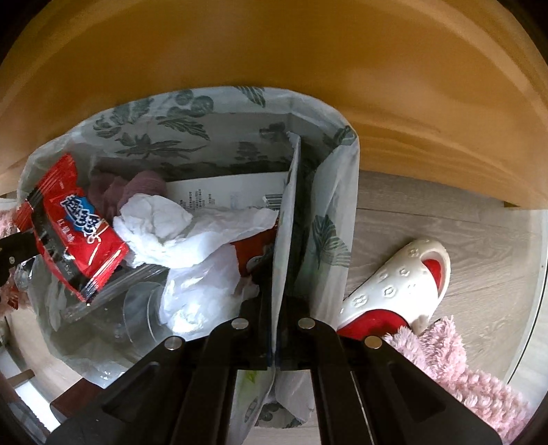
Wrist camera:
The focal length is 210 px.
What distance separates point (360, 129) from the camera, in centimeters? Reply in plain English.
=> Close to 10.7 centimetres.
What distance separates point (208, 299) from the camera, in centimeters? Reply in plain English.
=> Close to 8.5 centimetres.
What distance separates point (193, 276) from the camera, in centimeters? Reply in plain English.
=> Close to 8.5 centimetres.
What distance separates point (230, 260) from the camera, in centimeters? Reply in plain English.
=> Close to 8.9 centimetres.
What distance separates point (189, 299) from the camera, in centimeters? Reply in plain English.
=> Close to 8.4 centimetres.
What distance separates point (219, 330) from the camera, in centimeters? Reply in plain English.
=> Close to 6.7 centimetres.
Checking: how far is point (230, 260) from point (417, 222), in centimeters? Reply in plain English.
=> They're about 29.9 centimetres apart.
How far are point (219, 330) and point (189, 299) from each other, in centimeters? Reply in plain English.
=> 2.6 centimetres or so.
